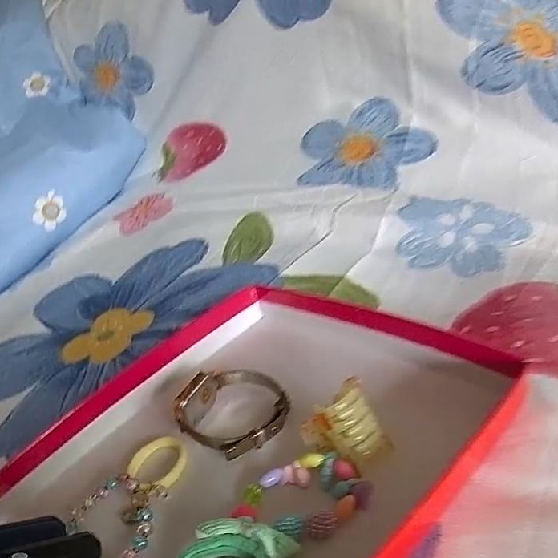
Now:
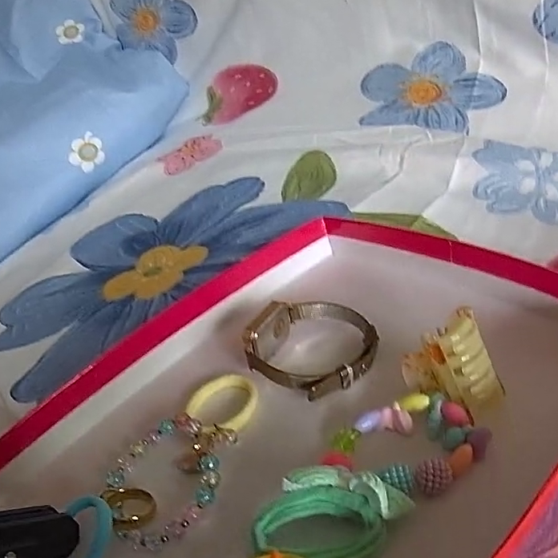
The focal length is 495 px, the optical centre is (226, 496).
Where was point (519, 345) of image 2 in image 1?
[412, 402]
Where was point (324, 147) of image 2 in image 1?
[263, 209]
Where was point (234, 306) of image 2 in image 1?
[172, 373]
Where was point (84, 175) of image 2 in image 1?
[47, 234]
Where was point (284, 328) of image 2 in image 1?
[210, 395]
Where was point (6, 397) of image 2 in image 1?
out of view
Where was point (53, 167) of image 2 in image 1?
[18, 224]
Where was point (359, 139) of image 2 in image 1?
[295, 200]
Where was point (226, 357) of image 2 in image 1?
[163, 421]
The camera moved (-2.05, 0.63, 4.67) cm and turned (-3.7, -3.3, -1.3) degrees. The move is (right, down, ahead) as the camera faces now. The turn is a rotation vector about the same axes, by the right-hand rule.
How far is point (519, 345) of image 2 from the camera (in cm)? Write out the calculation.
Same point in image 1: (412, 402)
Lens distortion: too large to triangulate
Depth by eye ≈ 19.3 cm
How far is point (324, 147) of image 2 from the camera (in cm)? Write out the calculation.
Same point in image 1: (263, 209)
Lens distortion: too large to triangulate
Depth by eye ≈ 36.2 cm
